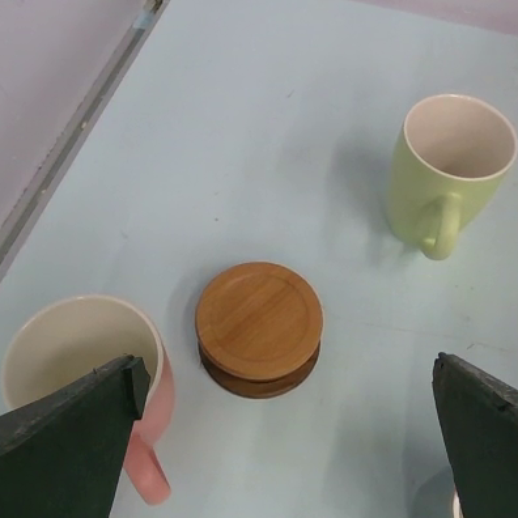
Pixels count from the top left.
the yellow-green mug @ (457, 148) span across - 75 millimetres.
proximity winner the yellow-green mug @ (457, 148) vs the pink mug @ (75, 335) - The pink mug.
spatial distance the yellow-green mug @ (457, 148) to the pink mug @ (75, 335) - 306 millimetres.
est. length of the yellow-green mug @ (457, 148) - 116 millimetres.
